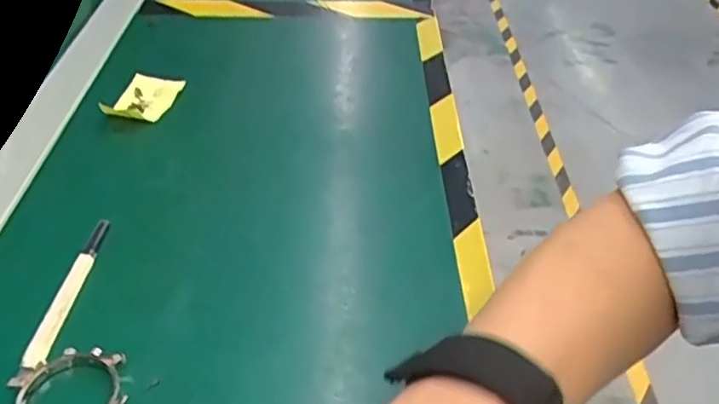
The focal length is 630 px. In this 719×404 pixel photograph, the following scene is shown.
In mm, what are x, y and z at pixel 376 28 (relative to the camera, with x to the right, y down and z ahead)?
(17, -177, 642)

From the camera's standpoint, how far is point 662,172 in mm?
277

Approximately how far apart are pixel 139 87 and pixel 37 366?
10.88 inches

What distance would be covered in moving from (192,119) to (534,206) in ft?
3.583

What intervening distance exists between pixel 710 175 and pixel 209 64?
51.8cm

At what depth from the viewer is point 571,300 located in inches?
10.78

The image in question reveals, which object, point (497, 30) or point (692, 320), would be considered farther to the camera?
point (497, 30)

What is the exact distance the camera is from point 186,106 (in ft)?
2.170

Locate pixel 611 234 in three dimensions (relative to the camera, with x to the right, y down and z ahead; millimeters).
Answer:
(108, 14, 270)

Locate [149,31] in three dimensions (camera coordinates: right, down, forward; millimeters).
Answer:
(-209, -170, 626)

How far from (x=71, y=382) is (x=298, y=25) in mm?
447

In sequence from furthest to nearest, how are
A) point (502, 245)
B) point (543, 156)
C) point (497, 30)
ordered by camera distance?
point (497, 30), point (543, 156), point (502, 245)

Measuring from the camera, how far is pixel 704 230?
0.837 feet

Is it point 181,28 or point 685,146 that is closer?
point 685,146

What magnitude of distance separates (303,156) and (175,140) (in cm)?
13.4

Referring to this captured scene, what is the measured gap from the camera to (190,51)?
0.651 metres

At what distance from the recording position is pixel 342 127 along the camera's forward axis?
0.667m

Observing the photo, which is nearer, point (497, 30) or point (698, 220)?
point (698, 220)

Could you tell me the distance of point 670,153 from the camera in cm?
28.4

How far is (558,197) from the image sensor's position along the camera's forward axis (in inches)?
62.70

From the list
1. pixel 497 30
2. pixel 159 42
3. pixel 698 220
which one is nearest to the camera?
pixel 698 220

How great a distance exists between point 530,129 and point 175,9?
4.518 feet

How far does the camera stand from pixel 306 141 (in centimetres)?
67.7
